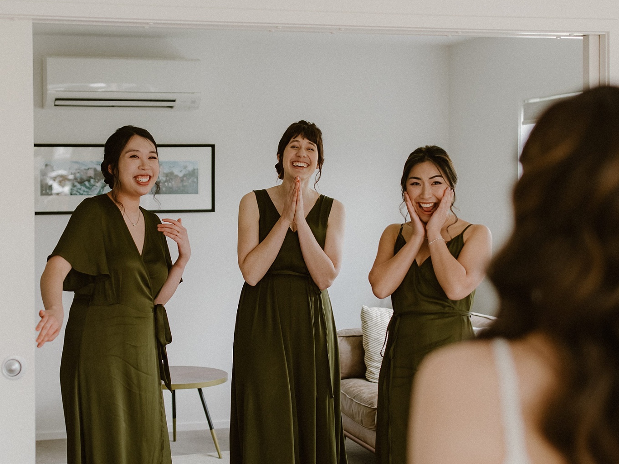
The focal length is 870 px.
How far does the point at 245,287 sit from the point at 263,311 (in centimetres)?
14

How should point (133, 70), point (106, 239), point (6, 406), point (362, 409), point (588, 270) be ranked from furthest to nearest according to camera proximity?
point (133, 70), point (362, 409), point (106, 239), point (6, 406), point (588, 270)

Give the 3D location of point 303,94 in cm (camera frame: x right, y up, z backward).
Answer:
(-4, 90, -577)

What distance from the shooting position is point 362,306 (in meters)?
5.65

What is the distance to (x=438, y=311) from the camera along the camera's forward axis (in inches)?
115

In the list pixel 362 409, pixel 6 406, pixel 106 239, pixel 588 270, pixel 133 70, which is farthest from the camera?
pixel 133 70

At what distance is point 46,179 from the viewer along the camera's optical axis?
5.40m

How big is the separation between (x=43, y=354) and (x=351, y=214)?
2.17 m

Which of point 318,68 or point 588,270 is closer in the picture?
point 588,270

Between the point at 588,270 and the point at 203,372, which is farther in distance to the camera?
the point at 203,372

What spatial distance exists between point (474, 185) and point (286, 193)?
2.70 metres

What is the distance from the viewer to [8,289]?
2413 millimetres

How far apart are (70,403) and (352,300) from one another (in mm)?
3230

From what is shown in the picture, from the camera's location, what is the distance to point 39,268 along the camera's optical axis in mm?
5447

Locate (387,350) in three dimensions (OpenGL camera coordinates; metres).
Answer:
(0.27, -0.41, -2.98)

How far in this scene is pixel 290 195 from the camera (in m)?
3.12

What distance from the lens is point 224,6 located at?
8.13 feet

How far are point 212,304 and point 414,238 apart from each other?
296 centimetres

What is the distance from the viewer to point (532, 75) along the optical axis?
4.94m

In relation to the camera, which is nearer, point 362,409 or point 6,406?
point 6,406

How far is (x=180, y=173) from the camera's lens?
5598 millimetres

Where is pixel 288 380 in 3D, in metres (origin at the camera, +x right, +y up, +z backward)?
(-0.07, -0.53, -3.08)

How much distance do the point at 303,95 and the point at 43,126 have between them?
65.0 inches
